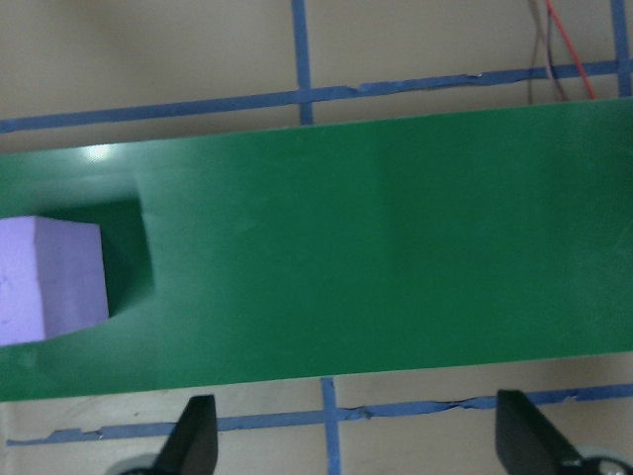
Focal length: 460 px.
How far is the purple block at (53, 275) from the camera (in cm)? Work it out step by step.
True span ≈ 6.1 cm
Opposite edges: (53, 220), (53, 336)
Apparent span = 336 − 220 = 116 px
Depth = focal length × true span ÷ apparent span = 460 × 6.1 ÷ 116 = 24.2 cm
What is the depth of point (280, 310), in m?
0.273
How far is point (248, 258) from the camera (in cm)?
27.3
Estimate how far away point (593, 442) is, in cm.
34.3
